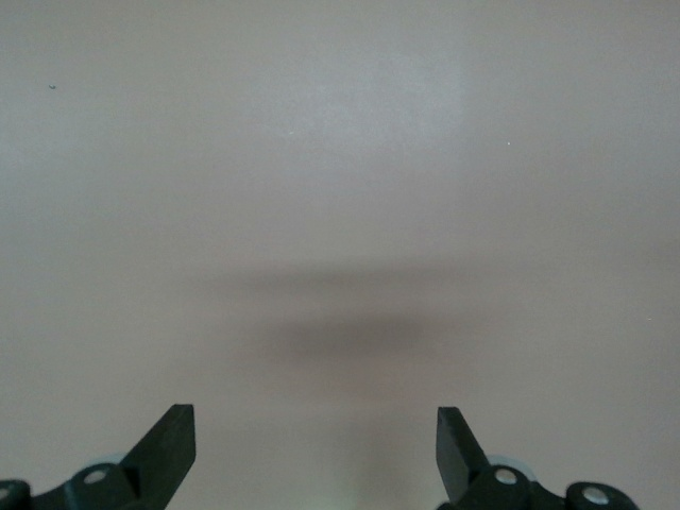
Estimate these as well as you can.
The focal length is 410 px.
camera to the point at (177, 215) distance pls about 54.4 centimeters
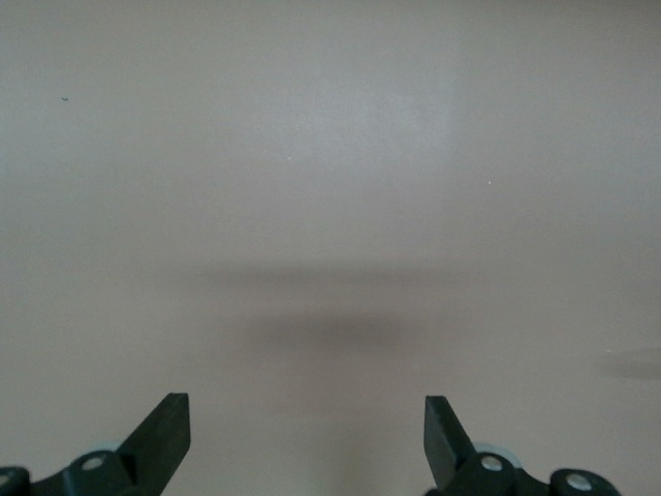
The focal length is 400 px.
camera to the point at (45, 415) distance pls about 60.5 centimeters
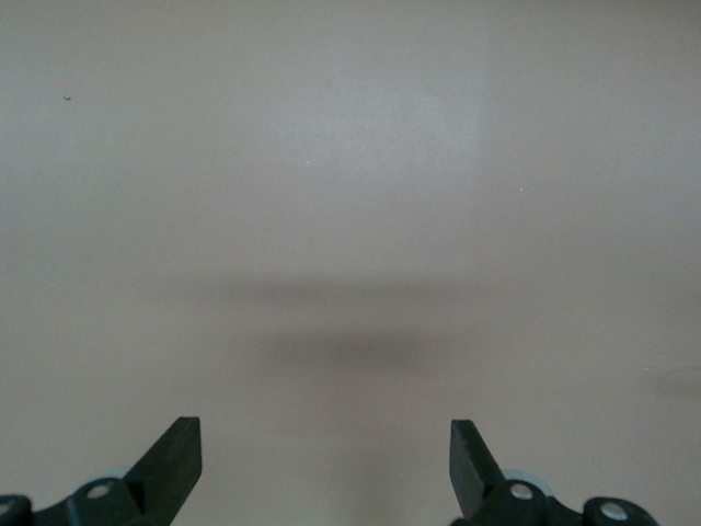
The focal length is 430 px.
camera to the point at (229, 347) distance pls about 57.9 centimeters
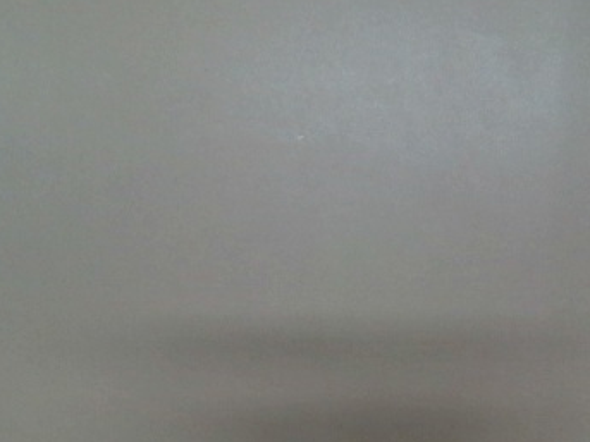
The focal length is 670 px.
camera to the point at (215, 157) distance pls about 57.2 centimeters
